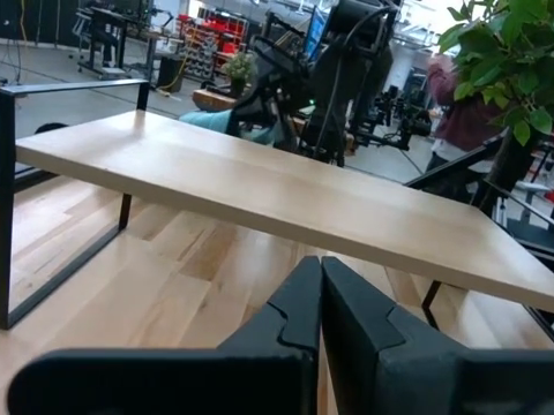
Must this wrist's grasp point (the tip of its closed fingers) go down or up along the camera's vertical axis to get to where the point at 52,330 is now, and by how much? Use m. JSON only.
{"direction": "down", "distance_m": 0.080}

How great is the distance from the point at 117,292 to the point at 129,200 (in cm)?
16.9

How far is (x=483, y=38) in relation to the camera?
44.9cm

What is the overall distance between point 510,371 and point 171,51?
484.0 cm

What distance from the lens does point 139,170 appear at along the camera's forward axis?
26.2cm

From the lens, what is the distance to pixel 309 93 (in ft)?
1.907

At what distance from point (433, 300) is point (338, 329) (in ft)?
1.630

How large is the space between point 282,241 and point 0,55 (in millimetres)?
5035

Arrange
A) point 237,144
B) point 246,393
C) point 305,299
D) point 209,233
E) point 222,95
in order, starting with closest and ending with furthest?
point 246,393, point 305,299, point 237,144, point 209,233, point 222,95

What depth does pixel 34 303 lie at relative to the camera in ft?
1.071

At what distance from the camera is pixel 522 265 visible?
290 mm

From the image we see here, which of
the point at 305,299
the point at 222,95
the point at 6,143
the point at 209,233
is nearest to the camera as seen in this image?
the point at 305,299

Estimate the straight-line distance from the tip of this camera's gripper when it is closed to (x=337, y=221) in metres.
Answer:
0.168

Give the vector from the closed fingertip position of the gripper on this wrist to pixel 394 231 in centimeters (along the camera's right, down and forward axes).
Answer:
(7.6, -0.2, 17.8)

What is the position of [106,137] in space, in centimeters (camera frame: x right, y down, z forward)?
(-13.7, -5.6, 30.7)

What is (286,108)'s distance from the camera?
1.968 feet

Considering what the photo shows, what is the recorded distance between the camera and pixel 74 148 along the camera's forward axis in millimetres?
268

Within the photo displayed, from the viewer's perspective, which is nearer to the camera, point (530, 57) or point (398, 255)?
point (398, 255)

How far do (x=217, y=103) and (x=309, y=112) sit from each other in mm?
1494

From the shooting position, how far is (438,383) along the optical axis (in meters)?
0.039

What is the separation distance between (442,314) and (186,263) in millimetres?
339

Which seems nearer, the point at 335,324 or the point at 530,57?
the point at 335,324

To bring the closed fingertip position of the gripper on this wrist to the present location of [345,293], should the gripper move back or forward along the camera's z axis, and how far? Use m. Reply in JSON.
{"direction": "back", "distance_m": 0.031}

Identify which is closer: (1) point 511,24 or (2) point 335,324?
(2) point 335,324

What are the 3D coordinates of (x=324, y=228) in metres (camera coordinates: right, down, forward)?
(0.033, 0.015, 0.255)

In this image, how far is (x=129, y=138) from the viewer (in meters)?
0.321

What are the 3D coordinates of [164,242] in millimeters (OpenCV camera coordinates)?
(-140, 44, 473)
